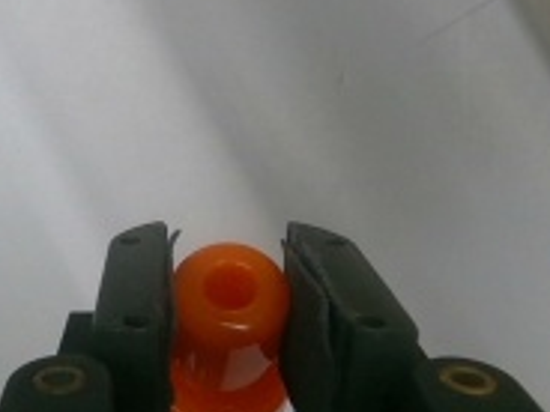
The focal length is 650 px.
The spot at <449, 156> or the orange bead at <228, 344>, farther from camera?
The spot at <449, 156>.
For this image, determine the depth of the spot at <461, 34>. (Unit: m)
Approximately 0.230 meters.
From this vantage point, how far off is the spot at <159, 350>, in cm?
Approximately 7.6 centimeters.
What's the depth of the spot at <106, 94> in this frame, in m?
Approximately 0.219 meters.
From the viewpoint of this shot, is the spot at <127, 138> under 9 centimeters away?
No.
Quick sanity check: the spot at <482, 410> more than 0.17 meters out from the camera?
No.
